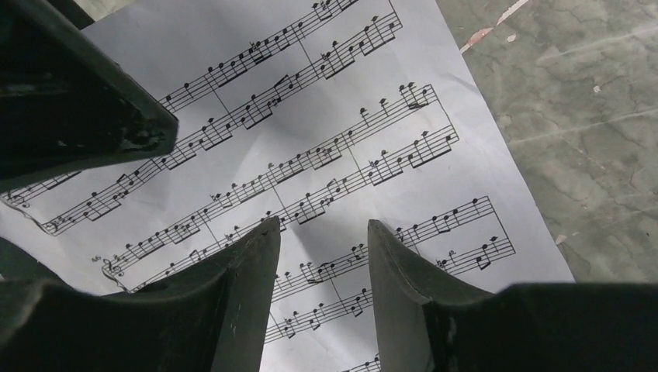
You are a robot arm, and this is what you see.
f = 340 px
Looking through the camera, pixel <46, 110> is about 8 centimetres away.
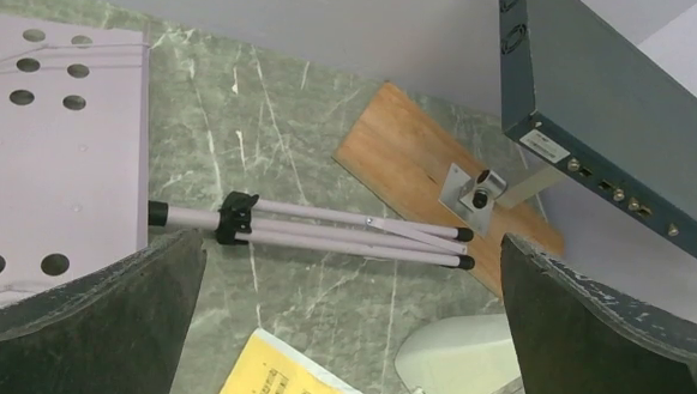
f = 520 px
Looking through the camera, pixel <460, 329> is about 59 centimetres away.
